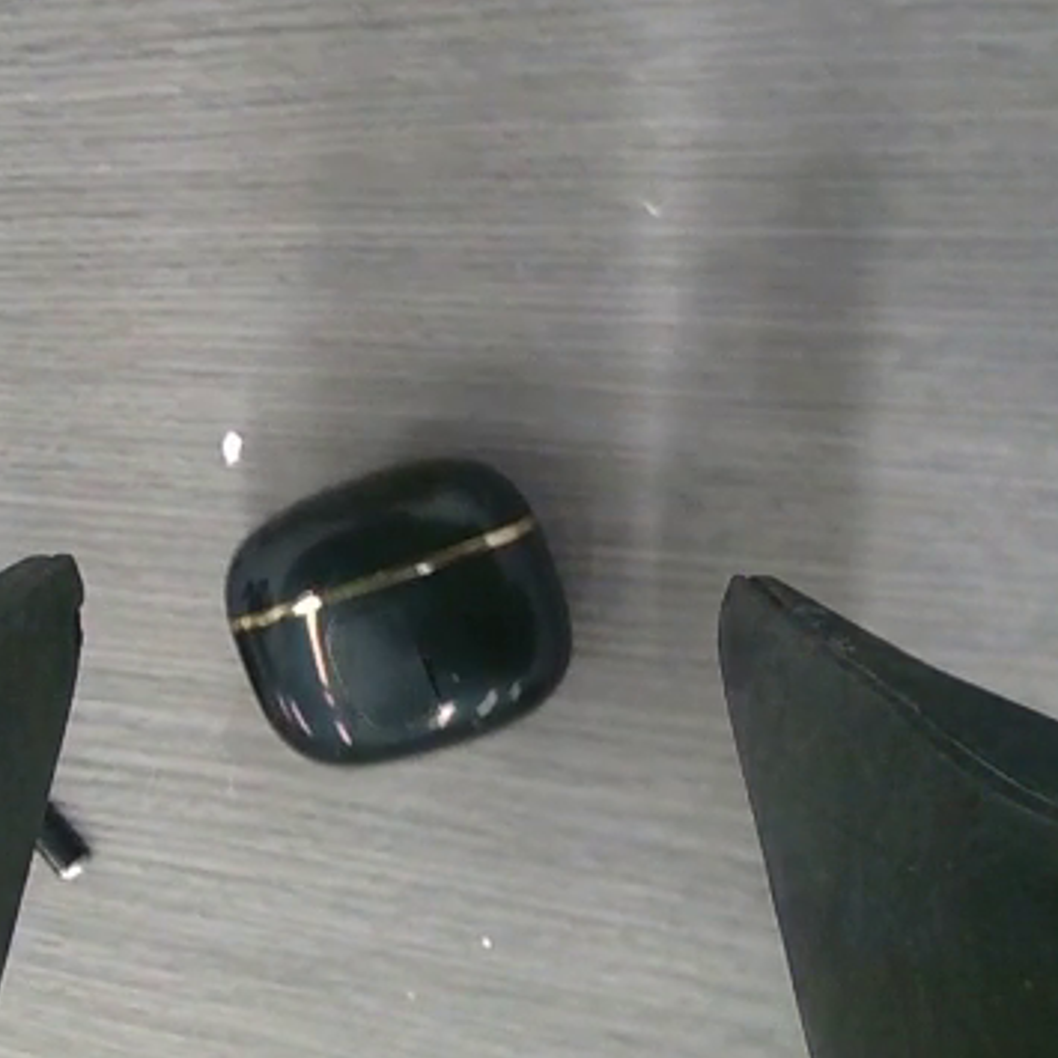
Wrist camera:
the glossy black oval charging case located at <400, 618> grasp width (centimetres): 5.0
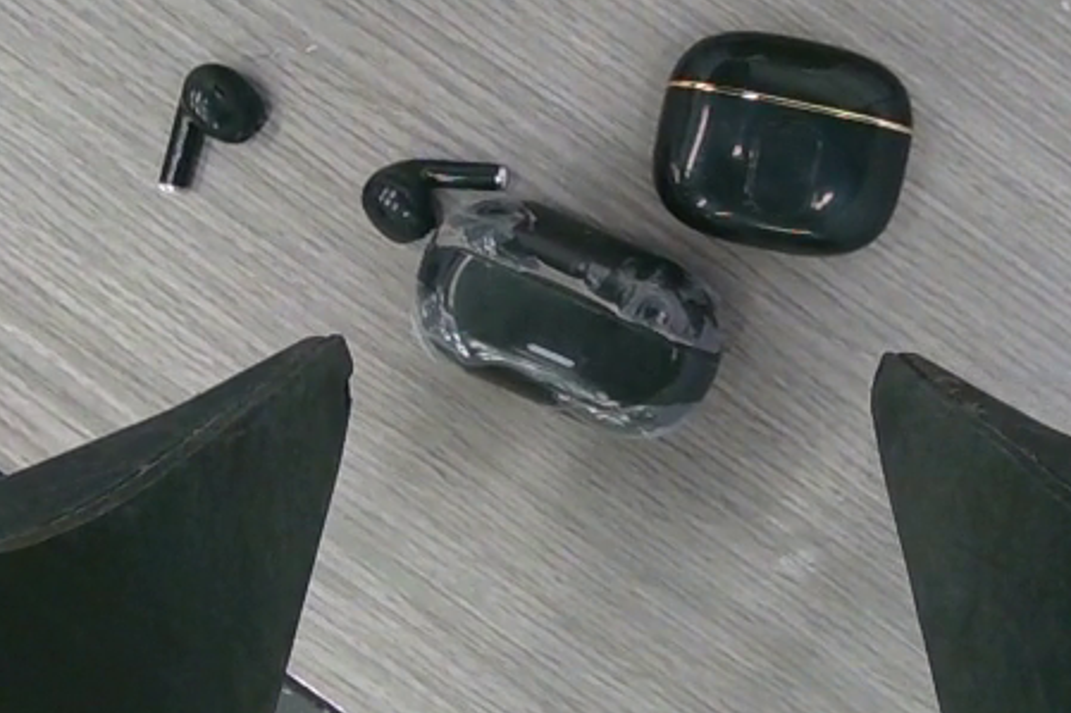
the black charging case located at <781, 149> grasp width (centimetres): 5.1
